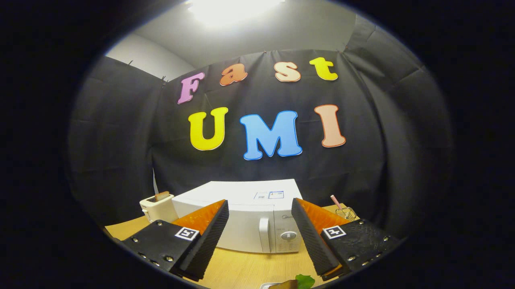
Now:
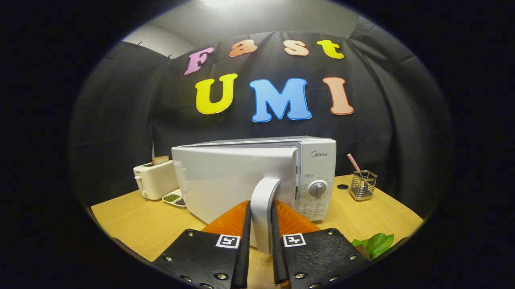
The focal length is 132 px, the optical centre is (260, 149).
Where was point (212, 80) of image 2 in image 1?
[204, 113]
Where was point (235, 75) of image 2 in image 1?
[226, 109]
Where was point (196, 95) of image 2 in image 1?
[190, 129]
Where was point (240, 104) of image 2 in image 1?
[232, 140]
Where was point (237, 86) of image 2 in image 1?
[229, 122]
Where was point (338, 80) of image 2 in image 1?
[330, 108]
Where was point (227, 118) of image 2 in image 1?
[221, 153]
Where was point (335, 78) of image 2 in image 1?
[328, 105]
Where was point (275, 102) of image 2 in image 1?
[265, 139]
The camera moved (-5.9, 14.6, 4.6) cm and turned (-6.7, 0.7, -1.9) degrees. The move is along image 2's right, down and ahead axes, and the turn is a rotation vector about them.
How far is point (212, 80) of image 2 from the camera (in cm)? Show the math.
Same point in image 1: (204, 113)
Lens distortion: too large to triangulate
Depth ≈ 74.3 cm
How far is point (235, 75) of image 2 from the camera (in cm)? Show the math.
Same point in image 1: (226, 109)
Lens distortion: too large to triangulate
Depth ≈ 71.8 cm
